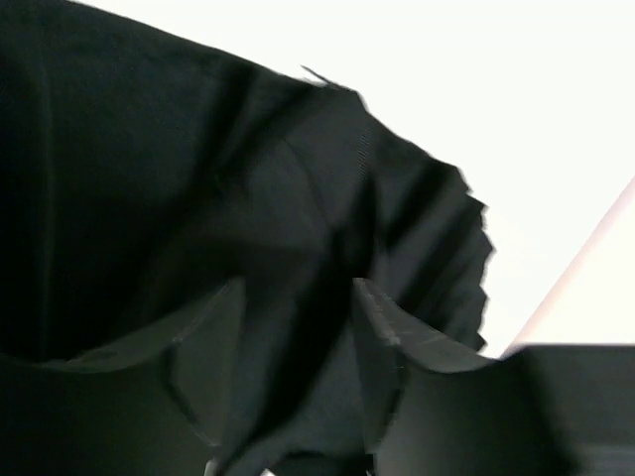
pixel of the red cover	Red cover not visible.
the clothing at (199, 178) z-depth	154 millimeters.
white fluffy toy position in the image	No white fluffy toy visible.
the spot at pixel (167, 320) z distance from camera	98 millimeters.
